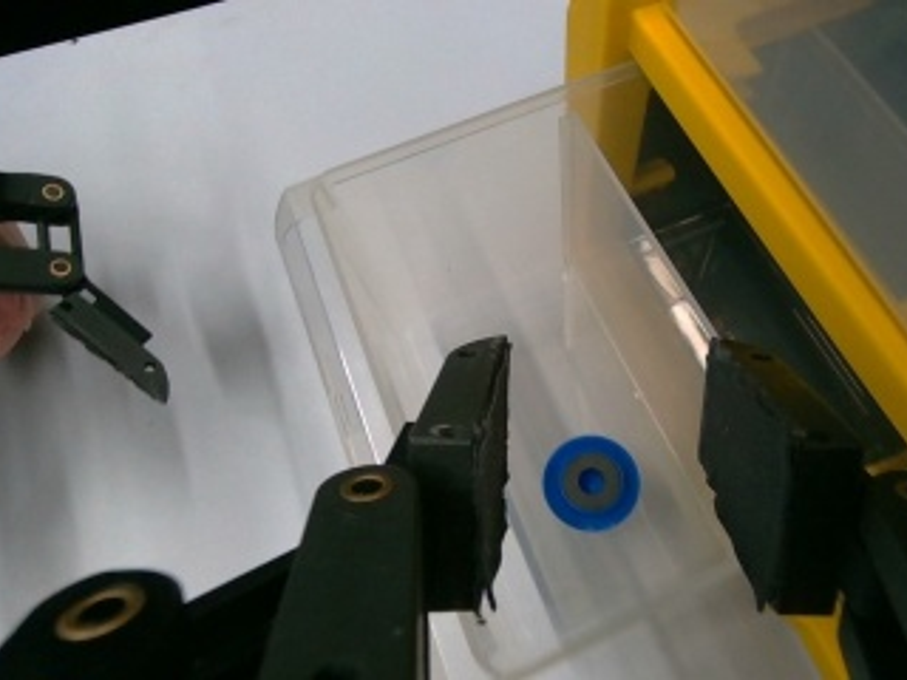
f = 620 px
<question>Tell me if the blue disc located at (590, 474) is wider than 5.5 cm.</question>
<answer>No.</answer>
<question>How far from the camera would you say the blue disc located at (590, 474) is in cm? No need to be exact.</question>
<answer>About 19 cm.</answer>
